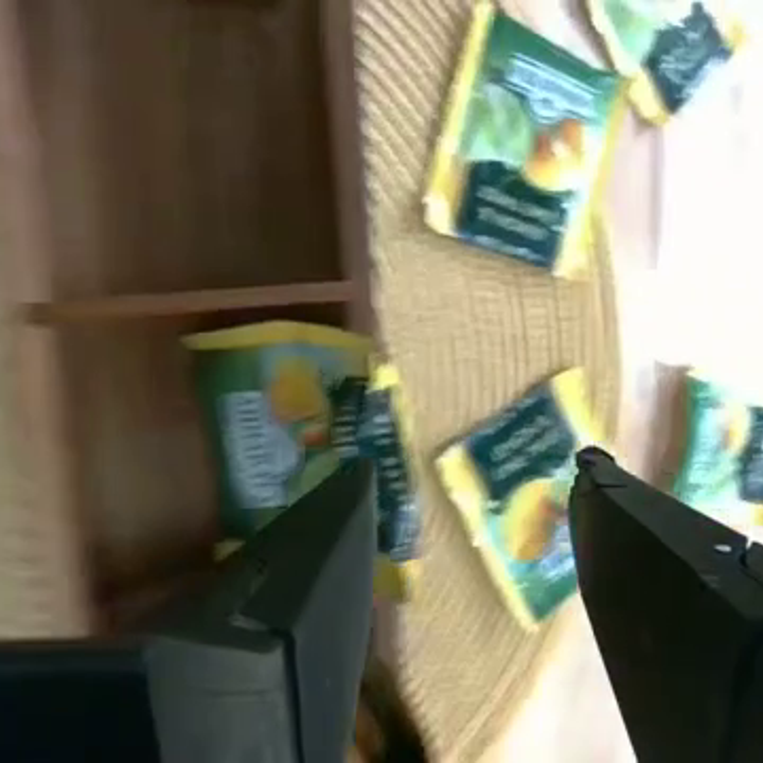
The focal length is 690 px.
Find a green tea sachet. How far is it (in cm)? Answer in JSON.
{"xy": [535, 104], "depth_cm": 23.0}
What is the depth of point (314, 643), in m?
0.067
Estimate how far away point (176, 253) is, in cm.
18.1
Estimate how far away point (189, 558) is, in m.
0.190
